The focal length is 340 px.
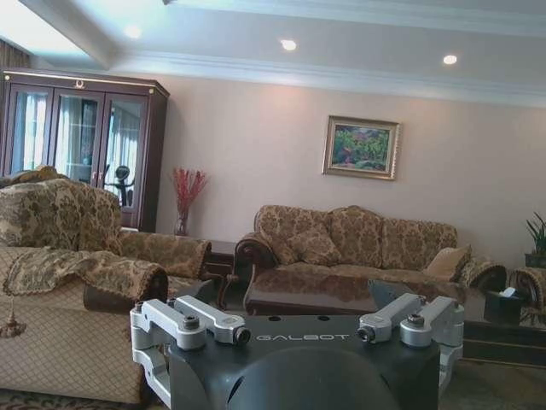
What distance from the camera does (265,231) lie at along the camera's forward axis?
3.01m

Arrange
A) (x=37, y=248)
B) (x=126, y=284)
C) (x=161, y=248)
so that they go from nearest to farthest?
(x=126, y=284) < (x=37, y=248) < (x=161, y=248)

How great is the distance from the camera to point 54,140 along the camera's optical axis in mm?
3330

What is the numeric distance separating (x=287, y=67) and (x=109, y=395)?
3355 millimetres

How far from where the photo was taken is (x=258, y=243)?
9.210ft

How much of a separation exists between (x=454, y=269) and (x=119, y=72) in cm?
393.8

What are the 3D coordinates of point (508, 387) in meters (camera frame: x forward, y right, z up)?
(2.023, 1.425, -1.080)

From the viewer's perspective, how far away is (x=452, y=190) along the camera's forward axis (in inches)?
143.85

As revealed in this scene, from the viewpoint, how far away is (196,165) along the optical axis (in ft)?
12.19

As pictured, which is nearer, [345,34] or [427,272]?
[345,34]

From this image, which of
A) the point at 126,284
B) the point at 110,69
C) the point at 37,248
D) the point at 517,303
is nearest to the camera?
the point at 126,284

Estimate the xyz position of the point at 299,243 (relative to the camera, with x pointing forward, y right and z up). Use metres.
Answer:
(3.192, 0.249, -0.325)

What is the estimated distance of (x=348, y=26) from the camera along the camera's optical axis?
2.80m

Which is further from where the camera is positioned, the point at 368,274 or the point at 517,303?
the point at 368,274

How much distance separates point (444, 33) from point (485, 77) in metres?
1.09

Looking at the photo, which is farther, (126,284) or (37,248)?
(37,248)

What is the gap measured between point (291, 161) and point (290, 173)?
5.17 inches

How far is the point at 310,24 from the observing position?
282.9 centimetres

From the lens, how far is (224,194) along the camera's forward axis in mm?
3713

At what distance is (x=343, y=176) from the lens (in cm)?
368.5

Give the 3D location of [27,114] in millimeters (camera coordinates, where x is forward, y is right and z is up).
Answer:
(3379, -2492, 968)

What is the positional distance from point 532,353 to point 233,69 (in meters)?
3.49

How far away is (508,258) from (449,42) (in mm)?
2362
